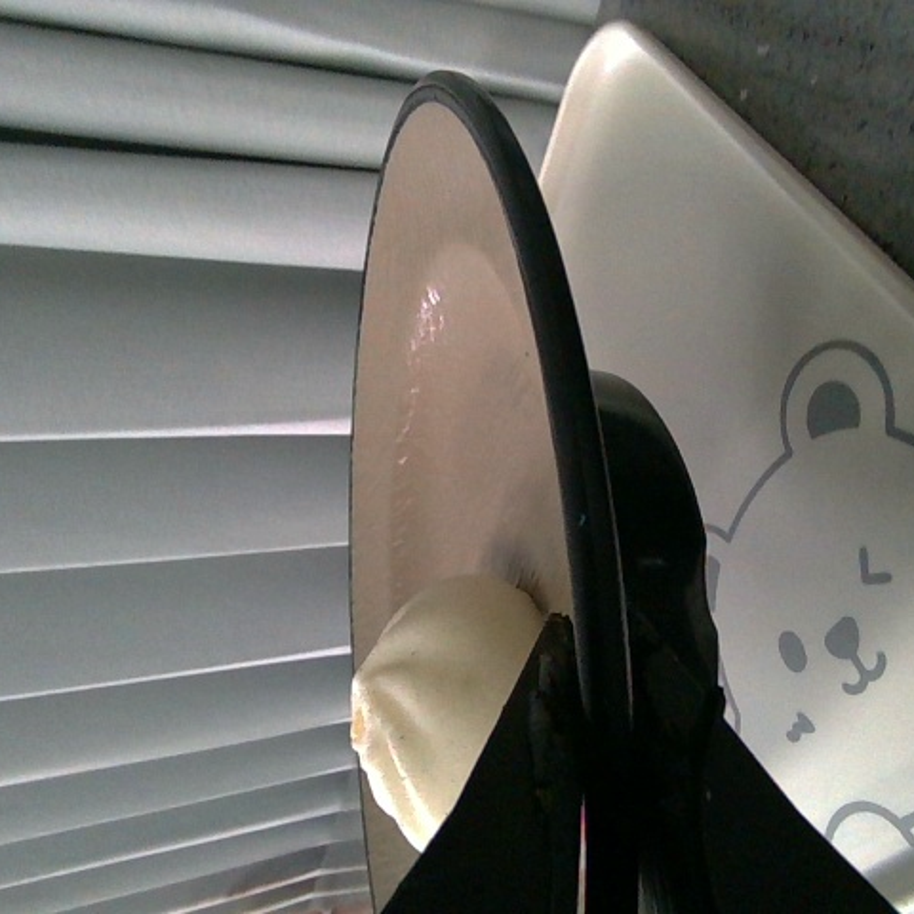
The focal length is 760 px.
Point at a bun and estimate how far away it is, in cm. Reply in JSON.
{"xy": [433, 707], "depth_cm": 14.3}
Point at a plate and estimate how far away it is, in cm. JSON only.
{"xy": [457, 343], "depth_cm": 18.7}
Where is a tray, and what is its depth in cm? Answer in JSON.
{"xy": [894, 516], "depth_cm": 15.8}
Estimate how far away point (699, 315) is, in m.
0.224
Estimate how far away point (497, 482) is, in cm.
17.7
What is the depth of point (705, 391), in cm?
22.2
